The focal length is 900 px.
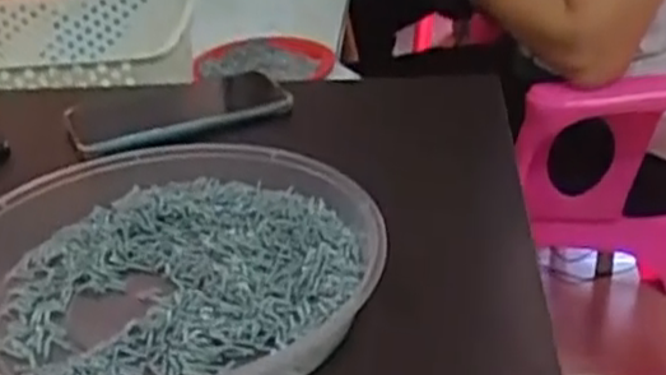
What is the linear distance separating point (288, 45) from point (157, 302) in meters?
0.687

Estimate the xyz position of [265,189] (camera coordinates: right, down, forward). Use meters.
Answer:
(-0.042, 0.001, 0.556)

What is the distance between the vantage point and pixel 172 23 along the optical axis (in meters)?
1.006

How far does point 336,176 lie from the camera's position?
52.3 cm

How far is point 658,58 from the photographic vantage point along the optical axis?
108.6 cm

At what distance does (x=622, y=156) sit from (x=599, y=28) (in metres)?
0.153

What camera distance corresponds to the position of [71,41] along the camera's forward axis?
1.030m

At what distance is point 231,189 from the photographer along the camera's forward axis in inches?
22.05

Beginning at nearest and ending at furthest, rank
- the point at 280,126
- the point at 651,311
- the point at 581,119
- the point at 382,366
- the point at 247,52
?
the point at 382,366, the point at 280,126, the point at 581,119, the point at 247,52, the point at 651,311

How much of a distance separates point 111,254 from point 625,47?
2.701 feet

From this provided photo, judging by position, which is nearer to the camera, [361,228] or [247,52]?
[361,228]

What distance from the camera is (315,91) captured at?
73.2cm

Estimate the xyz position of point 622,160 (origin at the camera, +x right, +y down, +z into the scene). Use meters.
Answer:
(0.346, -0.033, 1.079)

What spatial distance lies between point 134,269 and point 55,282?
0.146ft

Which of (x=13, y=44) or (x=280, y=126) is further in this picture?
(x=13, y=44)

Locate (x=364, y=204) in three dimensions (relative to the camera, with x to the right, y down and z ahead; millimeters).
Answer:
(18, 10, 507)

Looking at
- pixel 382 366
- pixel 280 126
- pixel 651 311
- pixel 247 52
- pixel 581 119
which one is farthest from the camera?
pixel 651 311

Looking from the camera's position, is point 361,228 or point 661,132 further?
point 661,132

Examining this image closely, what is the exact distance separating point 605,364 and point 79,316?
142.3 centimetres

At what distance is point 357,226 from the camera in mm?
503

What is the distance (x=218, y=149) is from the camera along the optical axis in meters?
0.572

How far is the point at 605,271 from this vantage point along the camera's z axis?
1748mm

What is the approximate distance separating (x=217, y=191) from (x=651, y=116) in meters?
0.640
